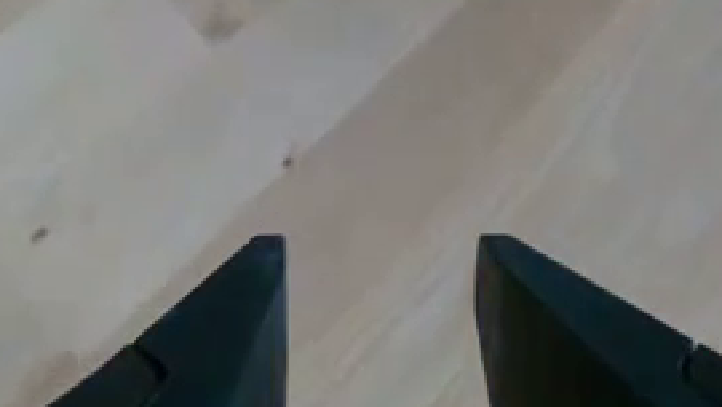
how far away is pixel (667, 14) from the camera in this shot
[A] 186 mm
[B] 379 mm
B

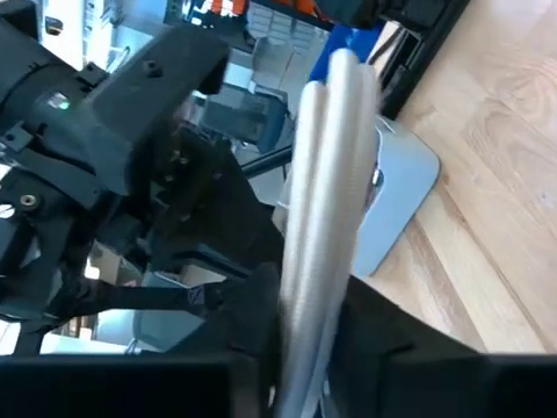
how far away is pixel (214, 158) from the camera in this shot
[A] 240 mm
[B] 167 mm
B

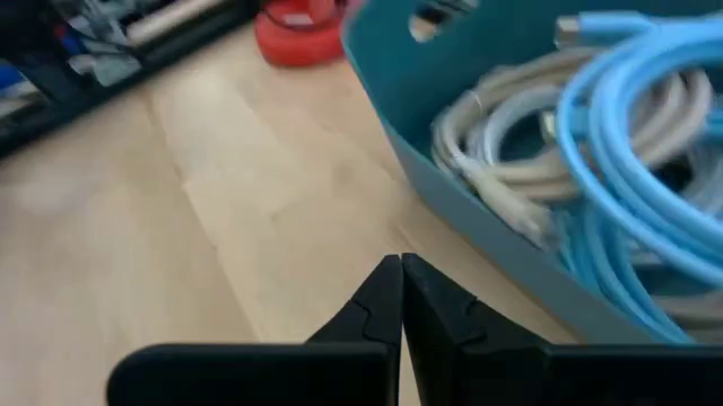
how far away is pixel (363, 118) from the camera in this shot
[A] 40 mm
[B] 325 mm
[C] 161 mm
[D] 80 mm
B

